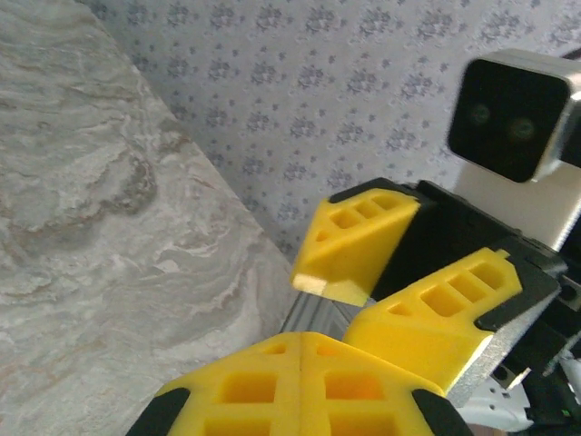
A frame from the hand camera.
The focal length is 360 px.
- Report the depth value at the spot at (535,136).
- 0.13 meters
- Report the depth value at the spot at (353,183).
- 0.66 meters
- Report the depth value at the spot at (100,282).
- 0.40 meters
